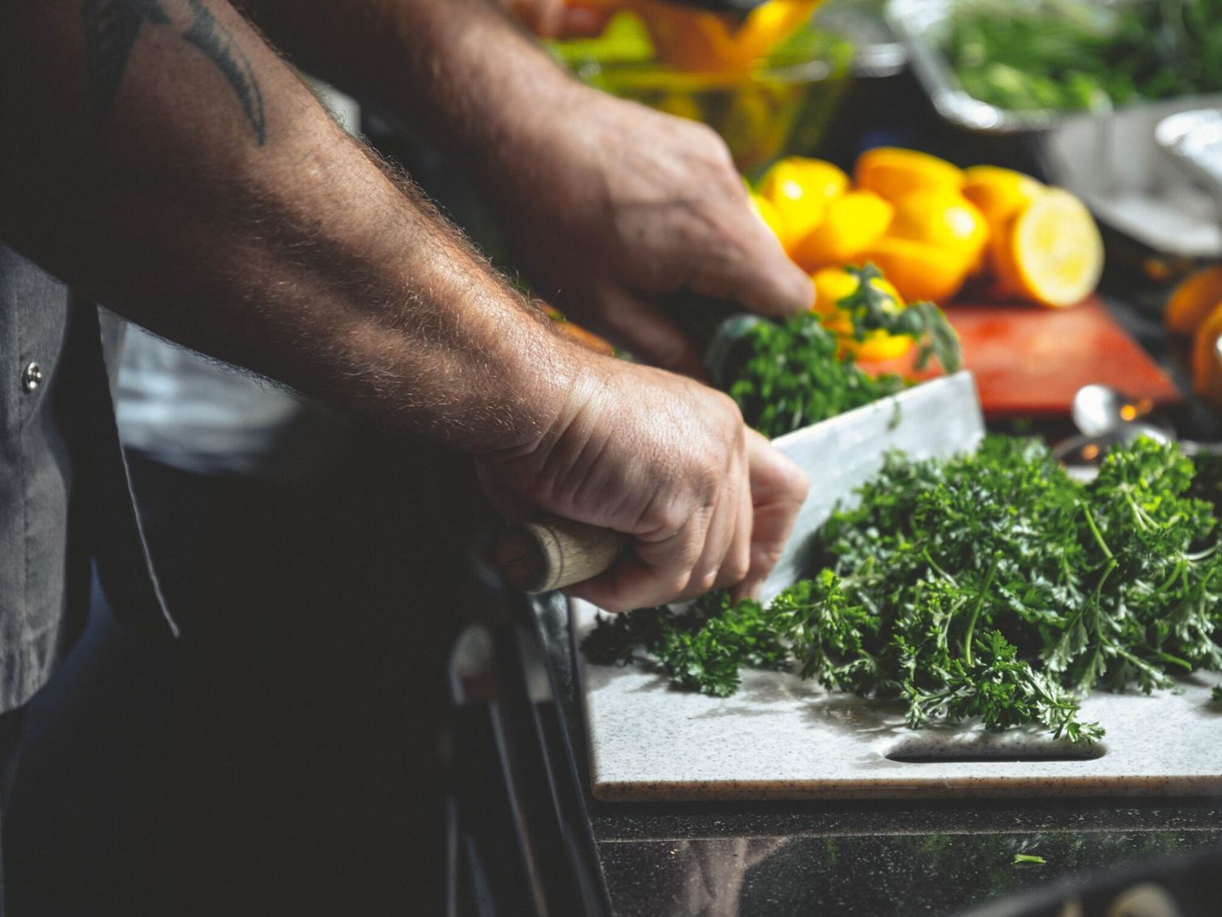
**Compute the depth of the surface at (1211, 773) in camera coordinates. Use cm. Answer in JSON.**
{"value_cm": 74.6}

**What is the true 3D distance from the bunch of curly parsley located at (1002, 593) to the speckled stone cutting board located at (964, 757)? Use cm. Answer in JSON.**
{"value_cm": 6.6}

**Depth reading at the chef's knife? Use cm. Answer in JSON.**
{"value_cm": 86.4}

**Find the real distance, not the image one, between the surface at (669, 33) and the chef's knife located at (814, 449). Use cm. Answer in JSON.**
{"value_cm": 52.6}

